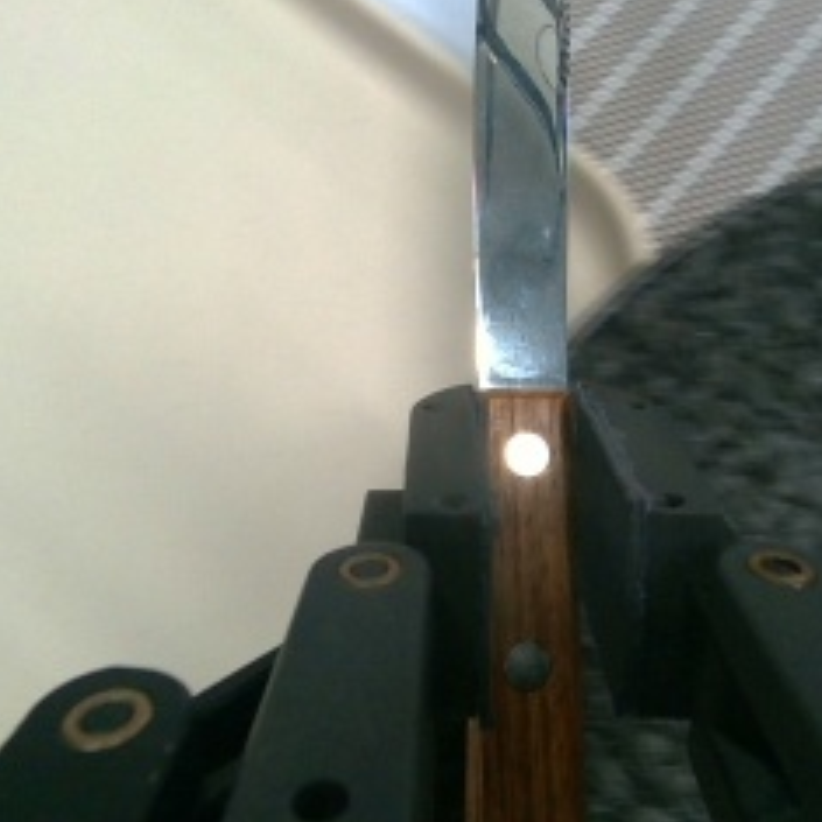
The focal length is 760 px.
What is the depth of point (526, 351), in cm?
9.8
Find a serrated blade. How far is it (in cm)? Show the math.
Position in the image: (512, 89)
Edges: (477, 187), (564, 187)
Size in pixels = 564 - 477 = 87 px
True size ≈ 1.2 cm
Depth = focal length · true size / size in pixels = 760 · 1.2 / 87 = 10.5 cm
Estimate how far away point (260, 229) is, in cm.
16.3
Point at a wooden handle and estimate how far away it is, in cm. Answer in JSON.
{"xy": [526, 746], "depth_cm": 8.6}
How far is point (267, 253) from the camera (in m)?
0.162
